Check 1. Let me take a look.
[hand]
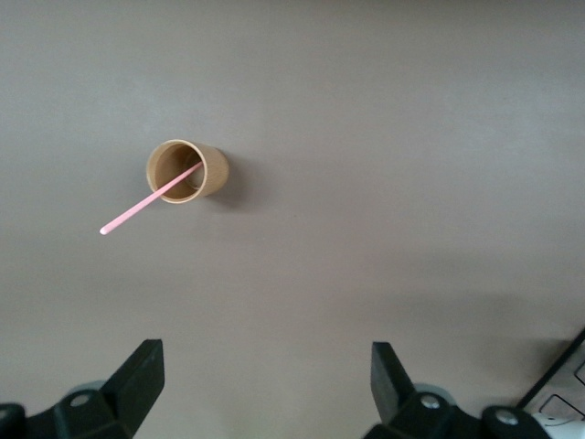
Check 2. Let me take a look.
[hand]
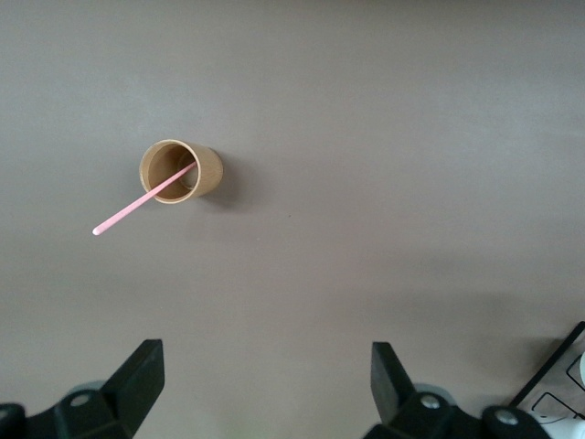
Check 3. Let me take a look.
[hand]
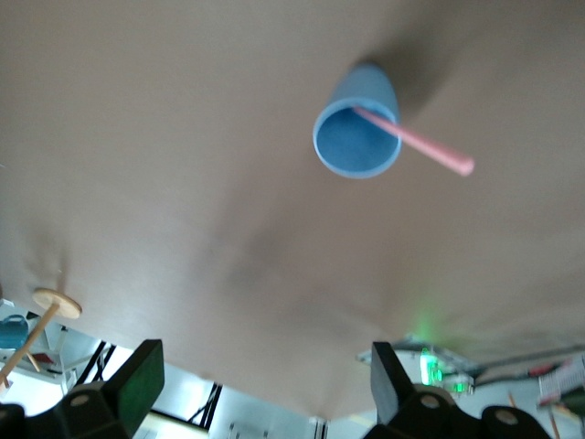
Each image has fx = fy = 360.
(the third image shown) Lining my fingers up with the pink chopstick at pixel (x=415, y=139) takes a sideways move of 0.103 meters to the right.
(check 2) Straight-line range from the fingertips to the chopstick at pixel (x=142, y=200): 0.336 meters.
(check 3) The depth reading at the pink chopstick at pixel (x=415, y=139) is 0.266 meters.
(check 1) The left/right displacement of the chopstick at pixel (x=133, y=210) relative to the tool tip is 0.182 meters to the left.
